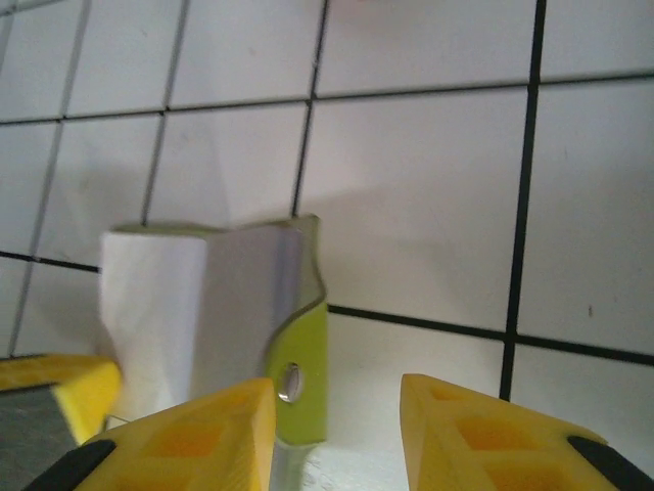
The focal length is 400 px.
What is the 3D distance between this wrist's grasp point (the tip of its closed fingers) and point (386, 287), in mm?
83

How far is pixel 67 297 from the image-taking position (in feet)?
0.828

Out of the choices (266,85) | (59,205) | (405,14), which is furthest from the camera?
(59,205)

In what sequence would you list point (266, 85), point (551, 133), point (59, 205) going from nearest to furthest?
point (551, 133), point (266, 85), point (59, 205)

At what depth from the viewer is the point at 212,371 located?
0.618ft

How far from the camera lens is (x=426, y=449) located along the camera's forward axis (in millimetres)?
68

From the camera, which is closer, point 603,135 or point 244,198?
point 603,135

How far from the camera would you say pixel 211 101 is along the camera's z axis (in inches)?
8.93

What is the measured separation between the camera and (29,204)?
28.3 centimetres

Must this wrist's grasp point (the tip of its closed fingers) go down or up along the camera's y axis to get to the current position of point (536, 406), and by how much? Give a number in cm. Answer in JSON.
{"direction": "down", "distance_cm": 2.1}

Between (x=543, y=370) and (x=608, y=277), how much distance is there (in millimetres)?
40

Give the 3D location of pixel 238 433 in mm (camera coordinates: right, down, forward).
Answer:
(-14, 30, 66)

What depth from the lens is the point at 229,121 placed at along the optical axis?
0.219 meters

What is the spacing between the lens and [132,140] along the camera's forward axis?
0.249 m

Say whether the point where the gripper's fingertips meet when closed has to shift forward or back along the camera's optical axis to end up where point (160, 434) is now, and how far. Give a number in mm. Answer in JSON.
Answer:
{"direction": "back", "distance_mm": 25}

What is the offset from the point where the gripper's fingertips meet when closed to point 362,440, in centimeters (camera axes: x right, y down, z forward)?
(1.3, 4.4, 7.2)

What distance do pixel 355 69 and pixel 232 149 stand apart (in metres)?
0.076

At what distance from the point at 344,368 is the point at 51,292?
0.207 meters

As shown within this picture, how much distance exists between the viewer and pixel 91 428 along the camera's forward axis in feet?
0.620

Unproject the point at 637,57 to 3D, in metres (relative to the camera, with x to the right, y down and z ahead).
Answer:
(0.113, -0.070, 0.145)

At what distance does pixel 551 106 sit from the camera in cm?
15.4

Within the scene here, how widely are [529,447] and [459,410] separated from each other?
13 millimetres

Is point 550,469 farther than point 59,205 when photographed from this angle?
No

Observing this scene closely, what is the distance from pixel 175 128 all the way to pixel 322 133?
9.7 cm

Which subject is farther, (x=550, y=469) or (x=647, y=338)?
(x=647, y=338)

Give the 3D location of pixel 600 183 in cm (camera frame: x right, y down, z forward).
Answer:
(9.9, -2.4, 14.4)

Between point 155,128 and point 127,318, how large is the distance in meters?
0.113
